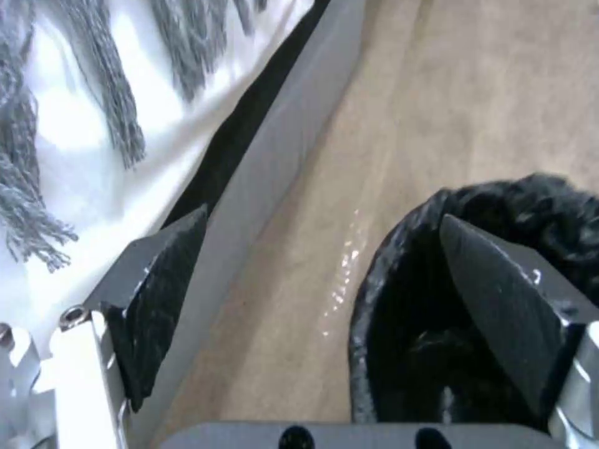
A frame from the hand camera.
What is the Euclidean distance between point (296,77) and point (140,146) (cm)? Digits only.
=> 39.9
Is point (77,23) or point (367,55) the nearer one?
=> point (77,23)
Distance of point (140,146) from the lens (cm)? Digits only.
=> 20.9
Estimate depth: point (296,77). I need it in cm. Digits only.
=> 55.8
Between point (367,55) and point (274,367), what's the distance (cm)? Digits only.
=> 72.6
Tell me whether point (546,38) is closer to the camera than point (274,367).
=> Nope.
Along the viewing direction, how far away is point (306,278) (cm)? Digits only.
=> 56.4
